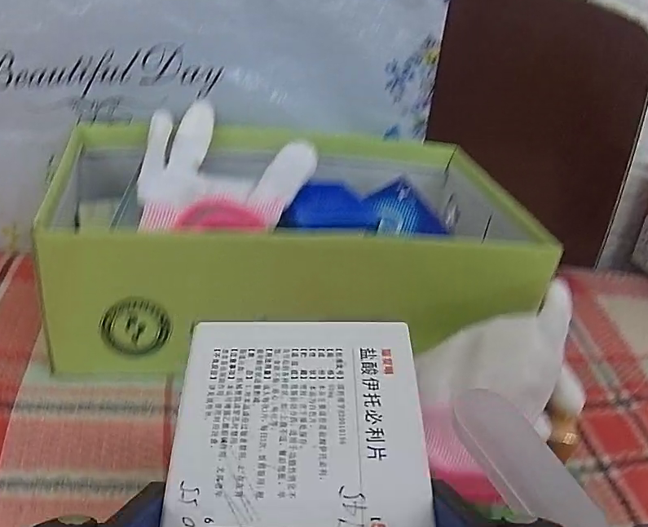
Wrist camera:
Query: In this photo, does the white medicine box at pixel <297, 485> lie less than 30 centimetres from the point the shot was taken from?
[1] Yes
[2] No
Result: 1
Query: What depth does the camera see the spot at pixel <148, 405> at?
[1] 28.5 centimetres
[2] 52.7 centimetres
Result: 1
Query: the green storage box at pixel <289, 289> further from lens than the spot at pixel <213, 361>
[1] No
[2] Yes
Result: 2
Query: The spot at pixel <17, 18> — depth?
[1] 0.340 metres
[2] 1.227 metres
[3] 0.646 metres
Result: 1
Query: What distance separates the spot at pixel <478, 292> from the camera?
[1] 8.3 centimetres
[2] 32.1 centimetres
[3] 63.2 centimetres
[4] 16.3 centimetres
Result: 2
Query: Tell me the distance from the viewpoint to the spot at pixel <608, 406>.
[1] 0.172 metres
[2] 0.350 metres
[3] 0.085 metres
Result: 2
